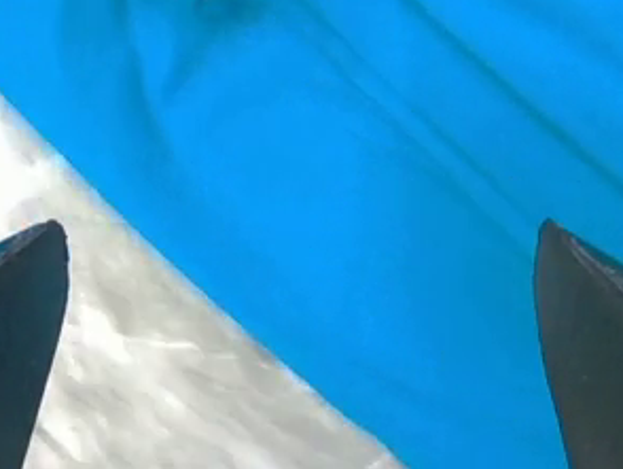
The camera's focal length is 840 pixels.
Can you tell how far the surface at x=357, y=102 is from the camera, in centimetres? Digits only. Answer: 29.6
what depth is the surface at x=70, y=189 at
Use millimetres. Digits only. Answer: 306
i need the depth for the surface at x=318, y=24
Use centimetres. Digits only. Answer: 29.1
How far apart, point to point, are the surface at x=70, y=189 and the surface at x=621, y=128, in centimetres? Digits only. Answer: 20.3
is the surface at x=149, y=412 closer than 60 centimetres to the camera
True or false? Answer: true
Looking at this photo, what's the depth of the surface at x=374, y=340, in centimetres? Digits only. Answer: 31.2
